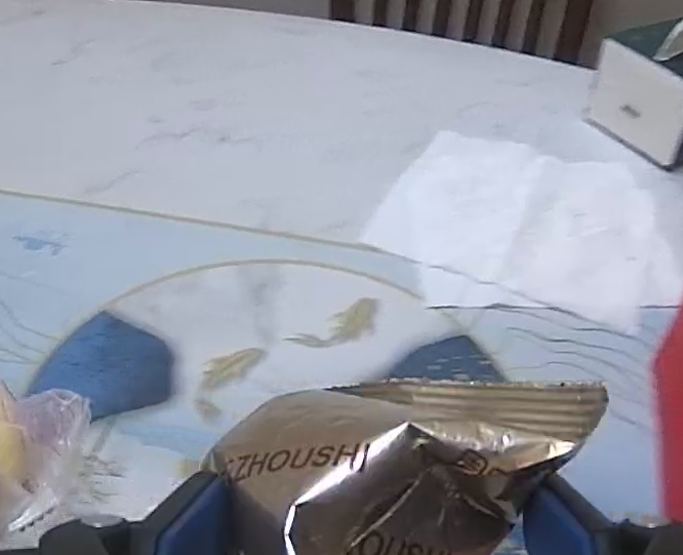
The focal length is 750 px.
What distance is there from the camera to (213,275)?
0.42 metres

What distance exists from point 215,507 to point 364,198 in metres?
0.36

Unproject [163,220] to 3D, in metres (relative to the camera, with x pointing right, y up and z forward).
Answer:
(-0.107, 0.035, 0.451)

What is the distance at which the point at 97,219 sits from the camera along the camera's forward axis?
17.69 inches

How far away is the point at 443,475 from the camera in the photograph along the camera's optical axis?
5.24 inches

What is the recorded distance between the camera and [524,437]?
13.1 cm

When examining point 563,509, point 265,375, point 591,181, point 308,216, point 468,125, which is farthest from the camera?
point 468,125

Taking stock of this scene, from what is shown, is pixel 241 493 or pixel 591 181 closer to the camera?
pixel 241 493

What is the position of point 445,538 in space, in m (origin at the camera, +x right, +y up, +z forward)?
(0.019, -0.048, 0.134)

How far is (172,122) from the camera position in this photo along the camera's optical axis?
532 millimetres

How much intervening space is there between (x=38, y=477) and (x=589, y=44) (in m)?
1.26

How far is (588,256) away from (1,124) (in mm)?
424

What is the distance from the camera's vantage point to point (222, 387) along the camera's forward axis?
14.21 inches

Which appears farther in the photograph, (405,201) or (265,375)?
(405,201)

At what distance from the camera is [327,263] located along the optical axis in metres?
0.43

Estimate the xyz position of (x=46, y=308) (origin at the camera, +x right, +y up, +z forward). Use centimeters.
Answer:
(-15.9, -1.6, 39.2)

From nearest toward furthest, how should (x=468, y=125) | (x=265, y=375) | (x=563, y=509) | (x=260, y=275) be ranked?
(x=563, y=509) < (x=265, y=375) < (x=260, y=275) < (x=468, y=125)

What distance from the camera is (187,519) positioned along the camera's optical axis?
0.12 m

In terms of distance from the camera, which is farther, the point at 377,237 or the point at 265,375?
the point at 377,237

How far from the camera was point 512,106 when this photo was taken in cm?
57.4

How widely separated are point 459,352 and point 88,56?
0.42 meters

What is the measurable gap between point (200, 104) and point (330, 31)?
16.4 centimetres

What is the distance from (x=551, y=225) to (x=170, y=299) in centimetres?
23.2
